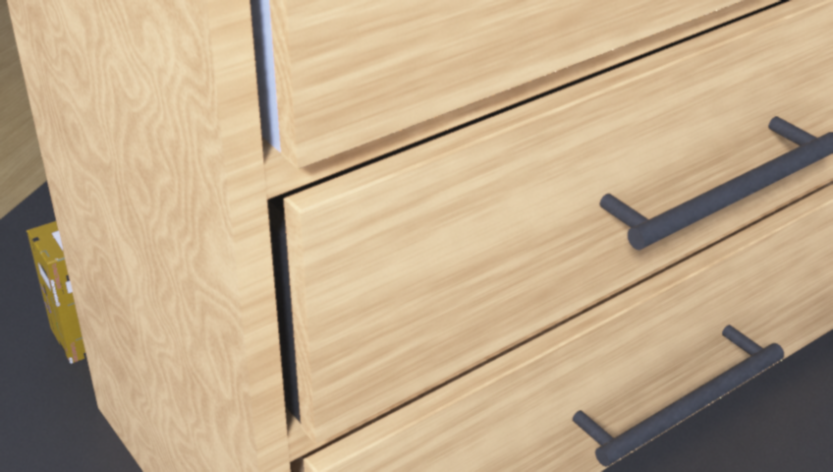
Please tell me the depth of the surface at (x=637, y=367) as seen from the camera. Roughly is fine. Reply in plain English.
Close to 25 inches.
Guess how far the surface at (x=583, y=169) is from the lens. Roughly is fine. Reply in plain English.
20 inches.
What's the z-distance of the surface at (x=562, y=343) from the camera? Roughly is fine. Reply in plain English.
The depth is 23 inches.
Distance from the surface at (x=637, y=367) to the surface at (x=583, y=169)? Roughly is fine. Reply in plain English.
approx 7 inches
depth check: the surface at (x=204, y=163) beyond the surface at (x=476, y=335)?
no
